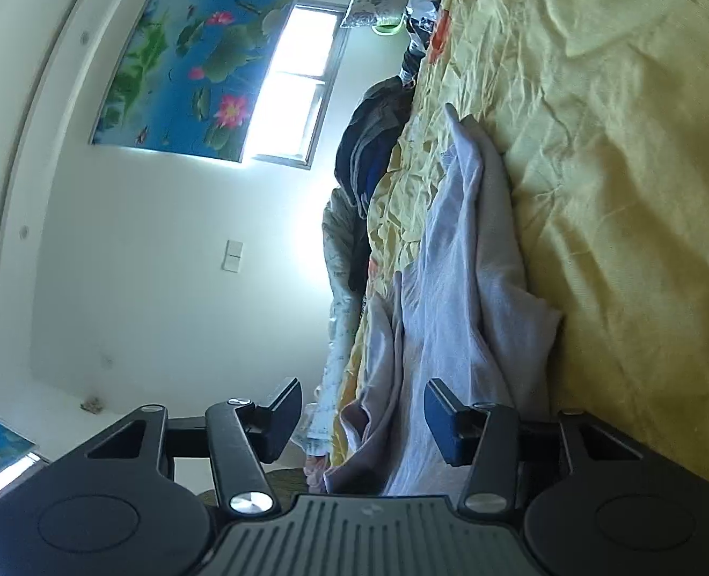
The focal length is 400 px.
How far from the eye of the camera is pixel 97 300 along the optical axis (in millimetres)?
2191

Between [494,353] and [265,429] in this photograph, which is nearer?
[265,429]

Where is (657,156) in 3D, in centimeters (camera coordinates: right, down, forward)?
(7.4, -3.3, 7.3)

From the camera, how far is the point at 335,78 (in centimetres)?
213.1

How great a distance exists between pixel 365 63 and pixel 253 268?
137.7 centimetres

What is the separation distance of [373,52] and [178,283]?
1.80m

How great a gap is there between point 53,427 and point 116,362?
0.85 m

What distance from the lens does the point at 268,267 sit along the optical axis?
7.238ft

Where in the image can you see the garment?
(462, 278)

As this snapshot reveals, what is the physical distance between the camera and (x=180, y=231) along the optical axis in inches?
85.89

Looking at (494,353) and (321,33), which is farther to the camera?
(321,33)

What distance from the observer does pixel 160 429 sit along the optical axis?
2.93 inches

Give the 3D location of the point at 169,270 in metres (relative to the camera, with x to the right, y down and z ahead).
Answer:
(-1.098, -0.109, 2.194)

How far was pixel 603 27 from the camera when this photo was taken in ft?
0.31

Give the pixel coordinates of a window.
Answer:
(295, 85)

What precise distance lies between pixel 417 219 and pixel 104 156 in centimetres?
253.4

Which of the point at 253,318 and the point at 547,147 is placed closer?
the point at 547,147

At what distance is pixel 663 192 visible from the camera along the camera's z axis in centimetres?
7.1

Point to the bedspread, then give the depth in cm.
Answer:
[644,202], 7.9 cm

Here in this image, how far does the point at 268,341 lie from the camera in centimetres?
223.2
